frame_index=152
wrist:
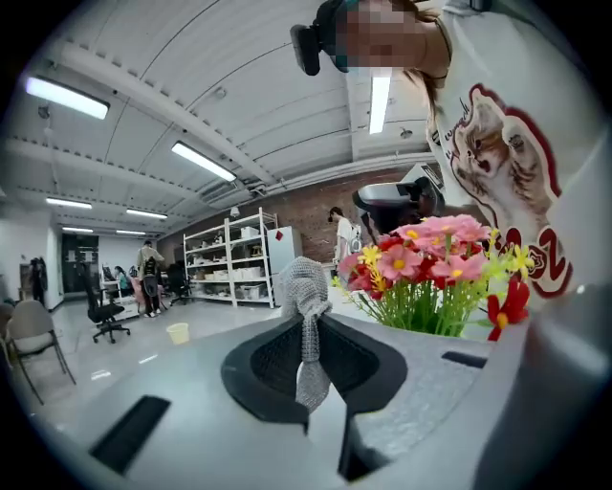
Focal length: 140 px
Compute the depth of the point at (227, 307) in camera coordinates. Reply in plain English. It's roughly 2.91 metres from the lens.
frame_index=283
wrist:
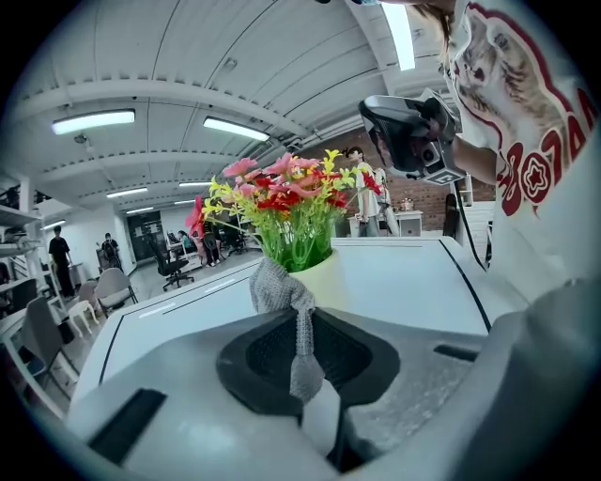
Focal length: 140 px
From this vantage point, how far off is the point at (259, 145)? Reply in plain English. It's 3.07 metres away.
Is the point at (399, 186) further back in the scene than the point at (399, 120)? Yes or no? Yes.
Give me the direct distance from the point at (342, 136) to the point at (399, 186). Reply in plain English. Approximately 1.61 metres.
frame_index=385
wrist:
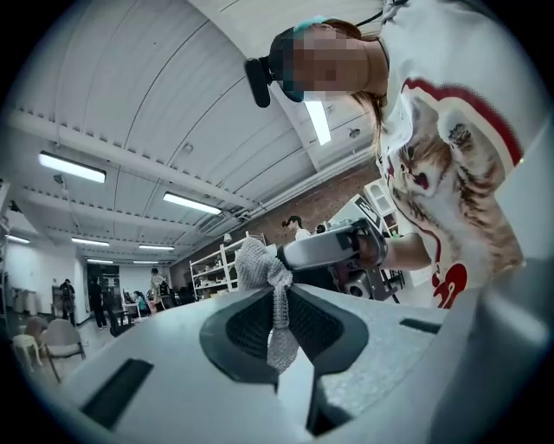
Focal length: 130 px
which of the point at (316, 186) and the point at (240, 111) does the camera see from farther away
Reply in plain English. The point at (316, 186) is the more distant one.
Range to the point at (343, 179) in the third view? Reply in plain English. Looks like 2.79 metres.
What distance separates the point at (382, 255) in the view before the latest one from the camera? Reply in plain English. Around 0.34 metres.
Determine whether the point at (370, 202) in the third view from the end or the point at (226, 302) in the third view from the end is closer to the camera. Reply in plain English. It looks like the point at (370, 202) in the third view from the end is nearer.
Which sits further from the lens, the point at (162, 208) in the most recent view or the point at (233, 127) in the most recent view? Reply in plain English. I think the point at (162, 208) in the most recent view.
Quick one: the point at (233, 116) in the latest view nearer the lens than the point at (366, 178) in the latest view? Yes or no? Yes.
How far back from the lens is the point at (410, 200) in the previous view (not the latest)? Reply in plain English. It's roughly 2.13 metres from the lens.
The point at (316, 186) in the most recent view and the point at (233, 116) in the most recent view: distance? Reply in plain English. The distance is about 2.29 metres.
